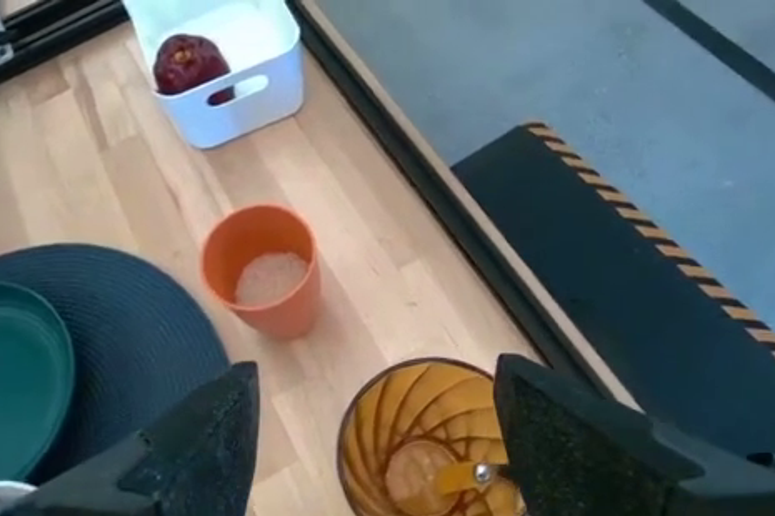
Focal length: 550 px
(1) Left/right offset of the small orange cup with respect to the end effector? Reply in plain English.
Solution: Around 5.4 cm left.
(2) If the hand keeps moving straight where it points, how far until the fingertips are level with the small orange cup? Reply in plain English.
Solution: Approx. 30.0 cm.
